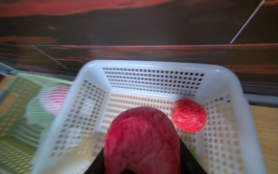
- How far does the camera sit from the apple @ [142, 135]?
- It's about 63 mm away.
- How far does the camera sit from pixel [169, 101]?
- It's about 279 mm away.
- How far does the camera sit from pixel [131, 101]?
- It's about 302 mm away.
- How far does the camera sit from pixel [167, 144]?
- It's about 63 mm away.
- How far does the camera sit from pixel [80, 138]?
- It's about 245 mm away.
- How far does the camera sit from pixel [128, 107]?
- It's about 295 mm away.
